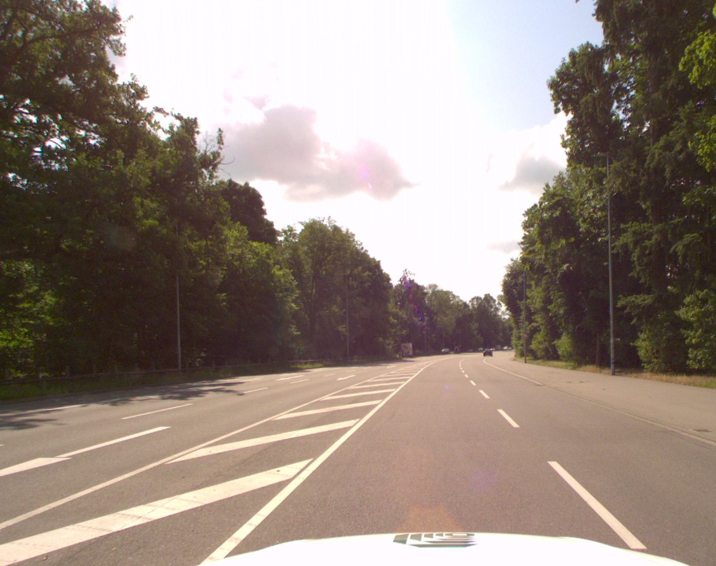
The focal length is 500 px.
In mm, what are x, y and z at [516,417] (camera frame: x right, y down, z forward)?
(3510, 2925, 10361)

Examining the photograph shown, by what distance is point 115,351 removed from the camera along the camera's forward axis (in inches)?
1438

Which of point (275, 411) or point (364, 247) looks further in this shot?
point (364, 247)

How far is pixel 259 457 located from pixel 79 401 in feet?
43.2

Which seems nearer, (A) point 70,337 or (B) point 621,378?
(B) point 621,378

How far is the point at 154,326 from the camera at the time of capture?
1941 inches

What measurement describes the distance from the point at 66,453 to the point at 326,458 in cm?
403

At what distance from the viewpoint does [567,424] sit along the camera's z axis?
9353mm

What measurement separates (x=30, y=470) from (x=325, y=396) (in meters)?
9.91

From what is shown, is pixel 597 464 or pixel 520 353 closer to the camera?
pixel 597 464

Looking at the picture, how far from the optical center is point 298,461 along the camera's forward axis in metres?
6.72

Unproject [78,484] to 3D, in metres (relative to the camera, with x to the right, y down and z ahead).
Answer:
(-3.16, 2.30, 5.98)

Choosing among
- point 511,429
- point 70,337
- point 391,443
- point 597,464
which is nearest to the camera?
point 597,464

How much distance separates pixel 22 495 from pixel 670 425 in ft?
33.4

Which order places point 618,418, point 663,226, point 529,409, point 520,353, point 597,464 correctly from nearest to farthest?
point 597,464 < point 618,418 < point 529,409 < point 663,226 < point 520,353

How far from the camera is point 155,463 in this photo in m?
6.89

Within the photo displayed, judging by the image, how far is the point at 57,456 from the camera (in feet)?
25.2

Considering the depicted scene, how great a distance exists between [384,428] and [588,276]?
27453mm

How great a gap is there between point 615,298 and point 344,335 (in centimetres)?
4111

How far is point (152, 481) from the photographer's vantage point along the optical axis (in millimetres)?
5976

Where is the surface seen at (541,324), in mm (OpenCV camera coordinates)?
(19711, 4328, 50866)

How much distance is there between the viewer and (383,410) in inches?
482

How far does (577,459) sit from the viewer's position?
6.19 meters
